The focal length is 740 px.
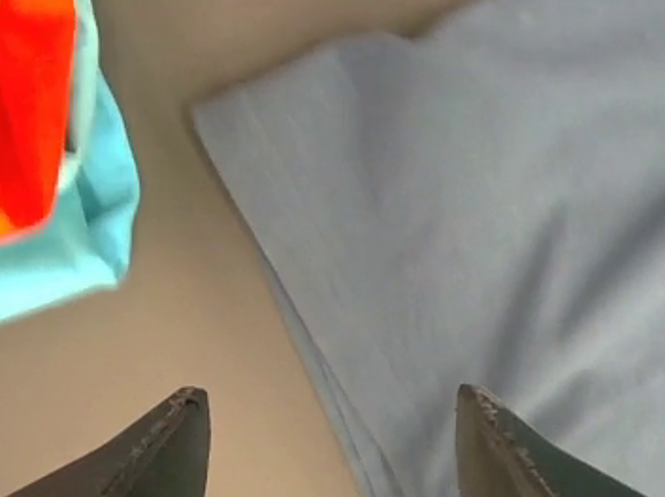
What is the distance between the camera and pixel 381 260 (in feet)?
0.908

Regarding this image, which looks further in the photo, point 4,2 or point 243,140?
point 243,140

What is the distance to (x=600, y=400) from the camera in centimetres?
28.0

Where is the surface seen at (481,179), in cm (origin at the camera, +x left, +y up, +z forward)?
(-5.3, 2.4, 26.5)

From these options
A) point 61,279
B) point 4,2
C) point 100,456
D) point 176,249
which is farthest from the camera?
point 176,249

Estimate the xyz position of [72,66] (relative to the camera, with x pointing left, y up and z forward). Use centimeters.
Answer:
(8.2, 5.7, 23.6)

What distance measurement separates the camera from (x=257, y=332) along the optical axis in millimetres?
291

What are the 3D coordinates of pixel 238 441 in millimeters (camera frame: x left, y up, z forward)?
(40, -81, 304)

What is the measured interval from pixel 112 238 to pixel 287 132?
0.244 feet

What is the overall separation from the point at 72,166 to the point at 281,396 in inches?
4.89

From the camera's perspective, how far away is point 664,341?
10.72 inches

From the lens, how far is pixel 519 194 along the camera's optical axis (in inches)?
10.41

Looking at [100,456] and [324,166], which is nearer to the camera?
[100,456]

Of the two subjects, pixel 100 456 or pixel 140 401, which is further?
pixel 140 401

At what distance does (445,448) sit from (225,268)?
0.114 meters

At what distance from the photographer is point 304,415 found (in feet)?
0.977

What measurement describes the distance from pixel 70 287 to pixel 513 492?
19.9 cm

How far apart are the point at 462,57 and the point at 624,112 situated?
58 mm

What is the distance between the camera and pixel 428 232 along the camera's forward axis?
272 mm

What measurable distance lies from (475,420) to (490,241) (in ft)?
0.500

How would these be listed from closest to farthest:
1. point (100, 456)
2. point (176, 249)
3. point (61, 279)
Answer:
point (100, 456), point (61, 279), point (176, 249)

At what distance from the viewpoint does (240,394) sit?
29.9 centimetres

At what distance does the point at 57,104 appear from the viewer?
0.722ft
